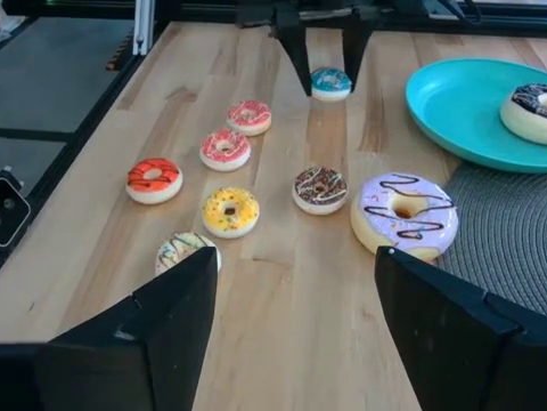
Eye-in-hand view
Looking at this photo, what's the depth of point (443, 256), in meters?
Around 0.297 meters.

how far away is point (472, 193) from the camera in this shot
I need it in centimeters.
34.1 centimeters from the camera.

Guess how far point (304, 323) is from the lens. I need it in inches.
10.3 inches from the camera.

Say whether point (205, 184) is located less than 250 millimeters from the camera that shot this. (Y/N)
N.

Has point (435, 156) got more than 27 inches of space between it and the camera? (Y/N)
N.

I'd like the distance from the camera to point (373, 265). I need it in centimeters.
It's roughly 29.3 centimeters from the lens.

